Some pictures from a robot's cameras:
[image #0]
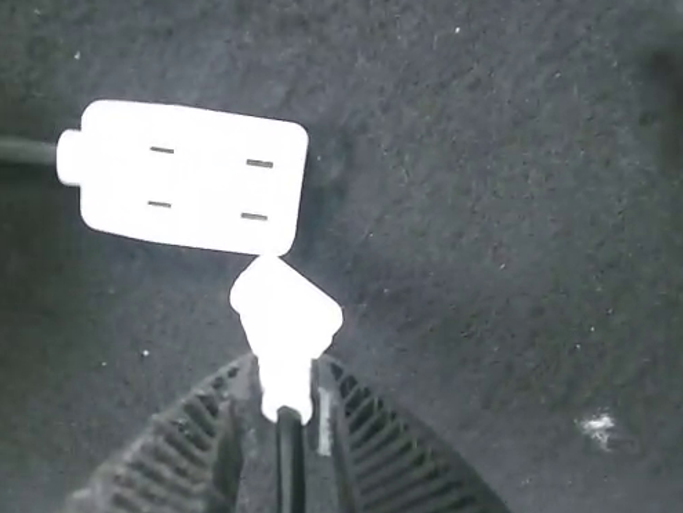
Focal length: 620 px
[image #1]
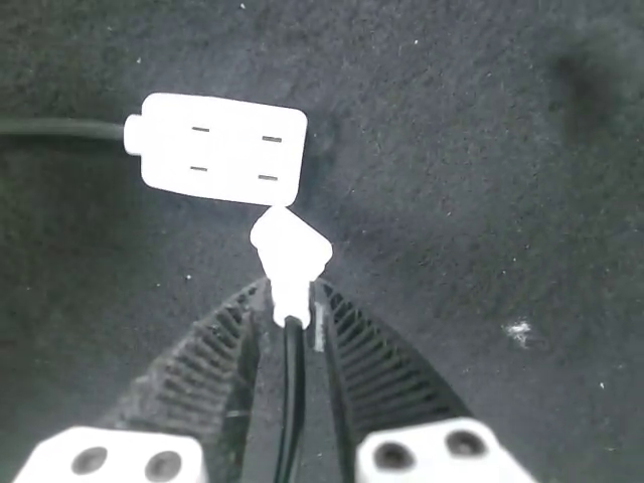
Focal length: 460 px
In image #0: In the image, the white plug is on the left.
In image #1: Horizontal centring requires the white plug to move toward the right.
